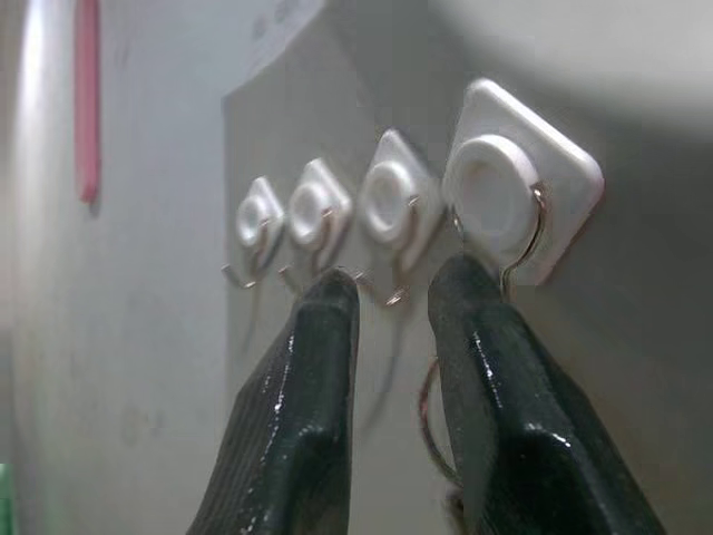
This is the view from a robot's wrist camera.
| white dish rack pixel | Not visible |
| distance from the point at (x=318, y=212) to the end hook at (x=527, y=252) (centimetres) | 11.7 |
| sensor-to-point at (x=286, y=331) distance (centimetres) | 7.3 |
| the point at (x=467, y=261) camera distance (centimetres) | 9.8 |
